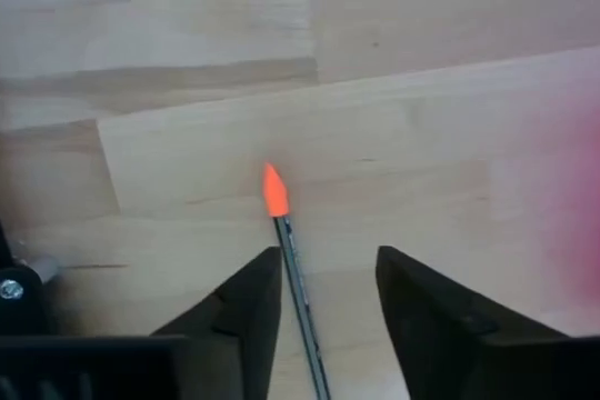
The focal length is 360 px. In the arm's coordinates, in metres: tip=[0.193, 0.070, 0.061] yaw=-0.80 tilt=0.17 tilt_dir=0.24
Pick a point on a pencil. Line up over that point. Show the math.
Pencil: pixel (289, 250)
Spot straight below the gripper: (300, 209)
Gap right in the image ≈ -0.006 m
Gap up in the image ≈ -0.022 m
Image right, in the arm's axes = (cos(yaw), sin(yaw)) = (cos(-0.80), sin(-0.80)) = (0.697, -0.717)
Image up, in the arm's axes = (-sin(yaw), cos(yaw)) = (0.717, 0.697)
Move = gap right * image right + gap up * image up = -0.006 * (0.697, -0.717) + (-0.022) * (0.717, 0.697) = (-0.020, -0.011) m
New position = tip + move = (0.193, 0.070) + (-0.020, -0.011) = (0.173, 0.059) m
Distance to move = sqrt((-0.020)^2 + (-0.011)^2) = 0.023 m
Lined up before moving (within 0.02 m)? 0.023 >= 0.02, so no
